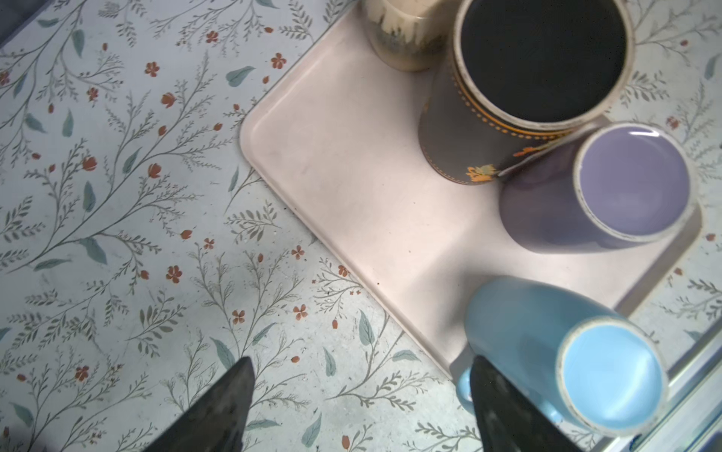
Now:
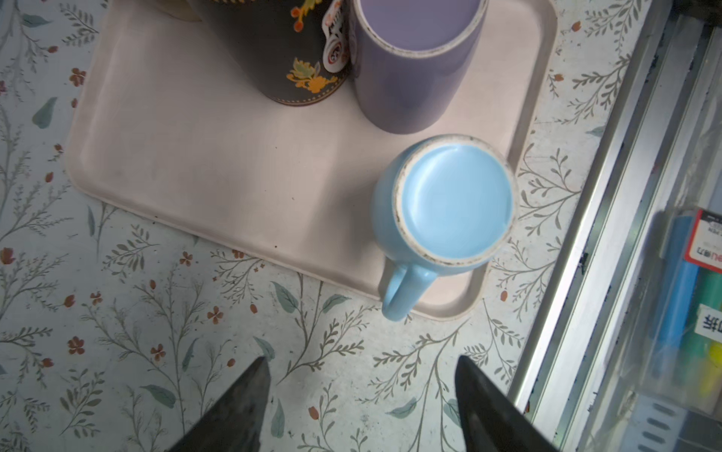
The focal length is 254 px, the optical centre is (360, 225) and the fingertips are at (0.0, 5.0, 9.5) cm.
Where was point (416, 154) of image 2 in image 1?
[595, 322]
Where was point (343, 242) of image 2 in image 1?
[437, 311]
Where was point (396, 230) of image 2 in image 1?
[554, 373]
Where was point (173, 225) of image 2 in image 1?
[303, 219]
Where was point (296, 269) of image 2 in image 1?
[387, 311]
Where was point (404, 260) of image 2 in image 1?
[536, 391]
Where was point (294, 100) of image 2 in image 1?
[450, 175]
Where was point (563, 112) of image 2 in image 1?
[670, 302]
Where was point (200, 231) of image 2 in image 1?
[323, 236]
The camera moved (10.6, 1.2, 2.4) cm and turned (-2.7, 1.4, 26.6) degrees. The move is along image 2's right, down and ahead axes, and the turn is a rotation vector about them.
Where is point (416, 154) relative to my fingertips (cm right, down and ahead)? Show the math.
In image 1: (595, 322)
Lens distortion: small
Without the rotation = (595, 322) rotated by (2.7, -1.4, -26.6) degrees = (598, 197)
Parallax in x = 598 - 416 = 182 px
Pixels from centre = 598 - 360 = 238 px
Depth = (focal length * move right - pixels from centre * move ahead) / parallax = (254 * 10.6 - 238 * 2.4) / 182 = (2692.4 - 571.2) / 182 = 2121.2 / 182 = 11.7 cm
Right of the camera ~ 2.6 cm
Down from the camera ~ -3.0 cm
Offset = (right, down, depth) - fingertips = (2.6, -3.0, 11.7) - (0.0, 5.0, 9.5) = (2.6, -8.0, 2.2) cm
Would closing now pinch that exact spot? no
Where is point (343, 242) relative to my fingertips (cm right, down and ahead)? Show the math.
In image 1: (437, 311)
Lens distortion: small
Without the rotation = (437, 311) rotated by (2.7, -1.4, -26.6) degrees = (457, 257)
Parallax in x = 457 - 343 = 114 px
Pixels from centre = 457 - 360 = 97 px
Depth = (focal length * move right - pixels from centre * move ahead) / parallax = (254 * 10.6 - 97 * 2.4) / 114 = (2692.4 - 232.8) / 114 = 2459.6 / 114 = 21.6 cm
Right of the camera ~ -1.4 cm
Down from the camera ~ 1.3 cm
Offset = (right, down, depth) - fingertips = (-1.4, 1.3, 21.6) - (0.0, 5.0, 9.5) = (-1.4, -3.7, 12.1) cm
Would closing now pinch that exact spot? no
